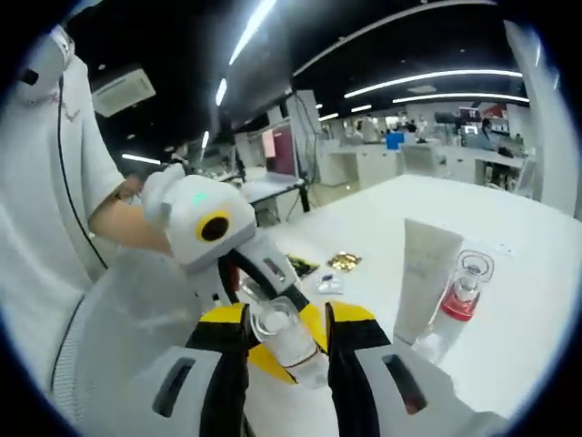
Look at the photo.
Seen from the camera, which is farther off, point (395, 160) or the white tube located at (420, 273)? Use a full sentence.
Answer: Of point (395, 160) and the white tube located at (420, 273), the one with the larger depth is point (395, 160).
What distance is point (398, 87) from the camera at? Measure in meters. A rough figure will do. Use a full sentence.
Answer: From the lens, point (398, 87) is about 3.54 meters away.
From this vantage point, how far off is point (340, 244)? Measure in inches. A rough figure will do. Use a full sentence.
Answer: The depth of point (340, 244) is 20 inches.
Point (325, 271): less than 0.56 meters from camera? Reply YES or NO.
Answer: YES
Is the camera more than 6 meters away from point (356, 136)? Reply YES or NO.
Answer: NO
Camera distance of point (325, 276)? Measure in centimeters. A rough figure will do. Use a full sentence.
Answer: The z-distance from the camera to point (325, 276) is 39 centimeters.
